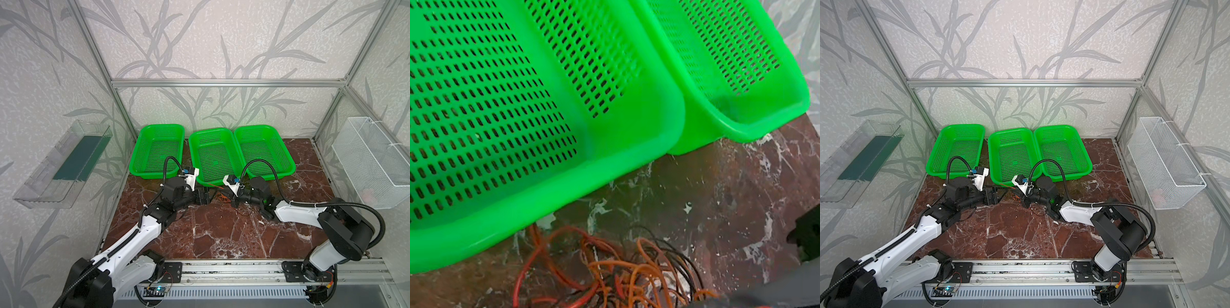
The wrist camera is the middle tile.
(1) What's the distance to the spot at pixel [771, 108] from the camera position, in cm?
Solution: 46.6 centimetres
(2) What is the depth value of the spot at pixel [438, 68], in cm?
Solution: 31.0 centimetres
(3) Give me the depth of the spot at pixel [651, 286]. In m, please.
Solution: 0.313 metres
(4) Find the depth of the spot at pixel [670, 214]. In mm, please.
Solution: 368 millimetres
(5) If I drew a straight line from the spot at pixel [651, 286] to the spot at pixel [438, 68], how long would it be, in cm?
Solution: 23.6 centimetres
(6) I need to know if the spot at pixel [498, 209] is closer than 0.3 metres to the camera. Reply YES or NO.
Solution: YES
